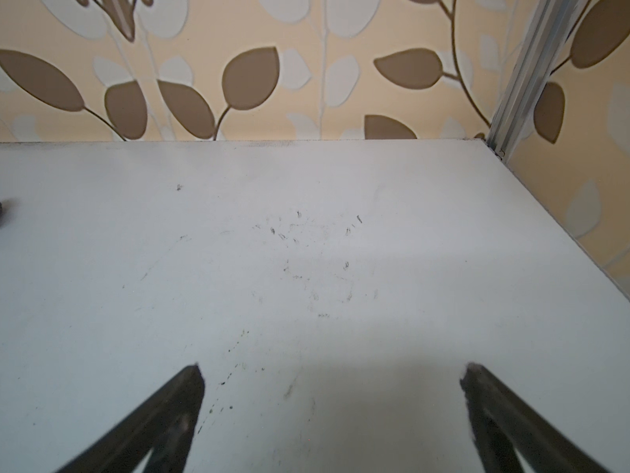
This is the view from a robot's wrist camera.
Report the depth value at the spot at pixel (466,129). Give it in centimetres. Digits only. 45.5
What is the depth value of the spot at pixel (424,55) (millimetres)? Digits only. 389
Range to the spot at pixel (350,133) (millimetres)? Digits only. 473
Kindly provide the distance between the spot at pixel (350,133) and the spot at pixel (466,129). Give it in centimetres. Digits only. 20.8
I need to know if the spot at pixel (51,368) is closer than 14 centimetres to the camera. No.
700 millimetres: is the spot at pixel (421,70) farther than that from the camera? No.
